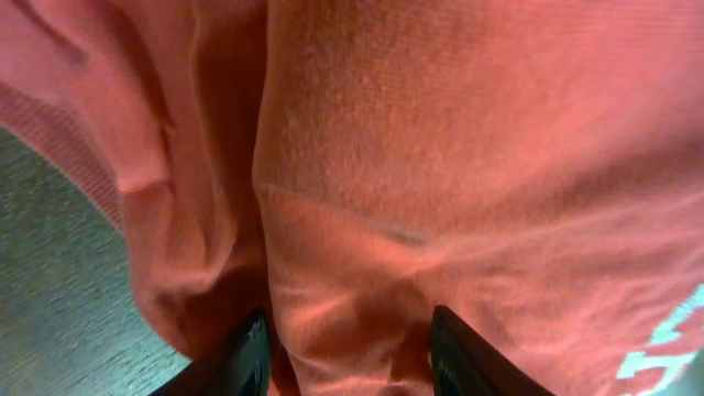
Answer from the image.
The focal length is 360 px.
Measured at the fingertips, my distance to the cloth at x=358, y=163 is 52 mm.
